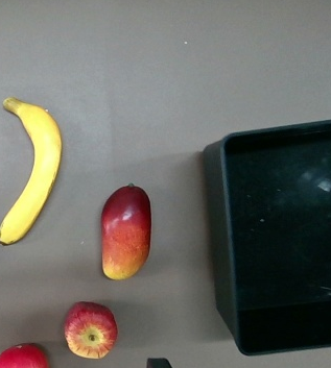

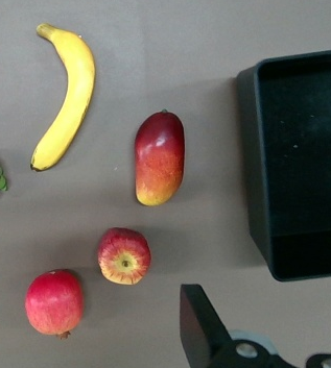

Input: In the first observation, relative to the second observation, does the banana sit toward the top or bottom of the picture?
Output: Bottom.
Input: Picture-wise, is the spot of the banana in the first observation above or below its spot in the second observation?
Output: Below.
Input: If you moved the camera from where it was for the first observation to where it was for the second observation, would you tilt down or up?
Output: Down.
